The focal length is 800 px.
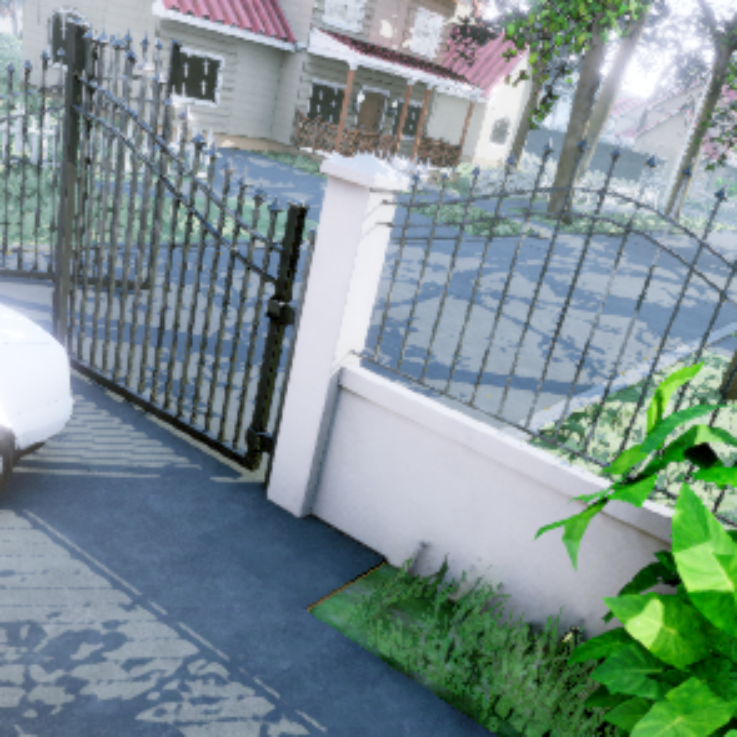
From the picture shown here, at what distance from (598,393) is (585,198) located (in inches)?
1208

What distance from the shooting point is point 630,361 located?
13.0 meters

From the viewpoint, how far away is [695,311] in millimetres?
18776

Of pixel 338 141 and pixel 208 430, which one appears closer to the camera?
pixel 208 430

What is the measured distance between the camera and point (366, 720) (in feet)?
13.6

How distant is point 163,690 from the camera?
159 inches

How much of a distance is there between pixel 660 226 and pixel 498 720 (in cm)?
3635

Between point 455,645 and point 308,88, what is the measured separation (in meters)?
24.4

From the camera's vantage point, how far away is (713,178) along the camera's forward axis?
241 ft

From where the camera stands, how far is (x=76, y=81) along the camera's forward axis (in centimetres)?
693

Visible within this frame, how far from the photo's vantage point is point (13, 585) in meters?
4.57

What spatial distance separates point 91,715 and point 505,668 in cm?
227

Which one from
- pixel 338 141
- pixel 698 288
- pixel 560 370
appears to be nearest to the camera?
pixel 560 370

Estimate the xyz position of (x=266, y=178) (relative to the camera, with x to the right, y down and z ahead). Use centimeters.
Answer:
(-266, -486, 2171)

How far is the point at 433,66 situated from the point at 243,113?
8.52 meters

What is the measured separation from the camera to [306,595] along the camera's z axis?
16.7ft

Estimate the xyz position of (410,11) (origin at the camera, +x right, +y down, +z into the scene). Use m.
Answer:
(1.52, -12.29, 29.49)

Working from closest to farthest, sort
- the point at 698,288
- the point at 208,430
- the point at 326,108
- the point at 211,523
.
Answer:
the point at 211,523 → the point at 208,430 → the point at 698,288 → the point at 326,108

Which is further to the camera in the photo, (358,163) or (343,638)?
(358,163)

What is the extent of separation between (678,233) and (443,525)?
35347mm

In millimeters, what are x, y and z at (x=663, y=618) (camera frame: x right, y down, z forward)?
(1097, 934, 2870)

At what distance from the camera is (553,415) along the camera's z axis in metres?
9.47

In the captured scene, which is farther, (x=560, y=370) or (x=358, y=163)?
(x=560, y=370)
